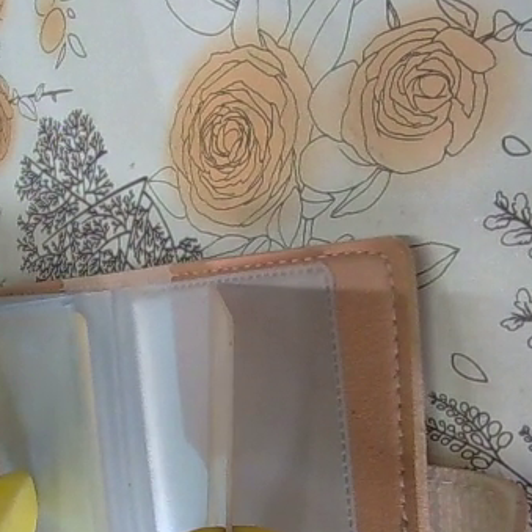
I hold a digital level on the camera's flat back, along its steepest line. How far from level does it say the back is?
37°
